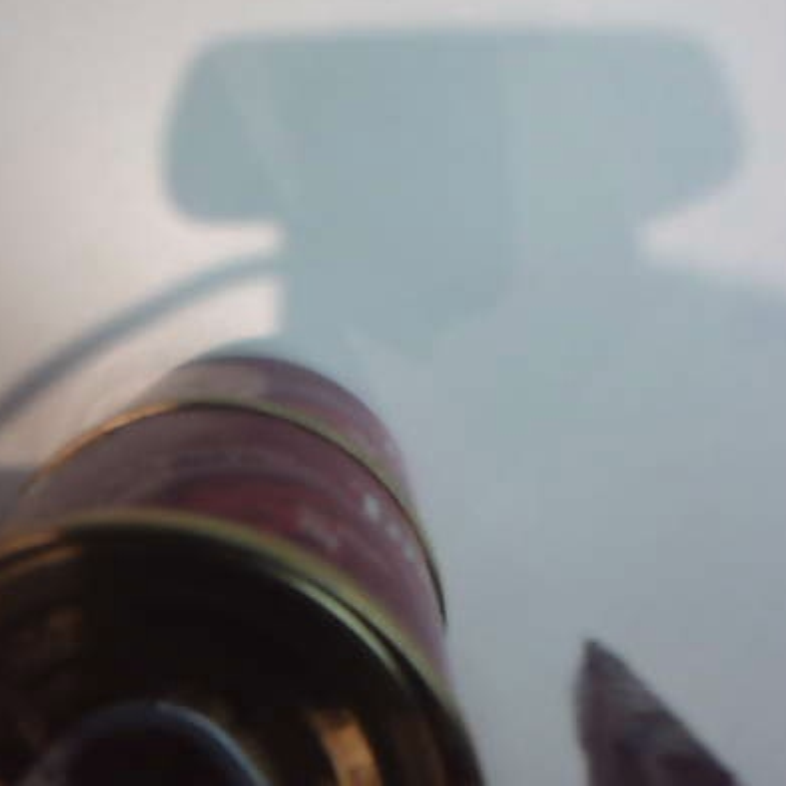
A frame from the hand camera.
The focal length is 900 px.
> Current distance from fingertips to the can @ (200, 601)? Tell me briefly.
About 2.8 cm.
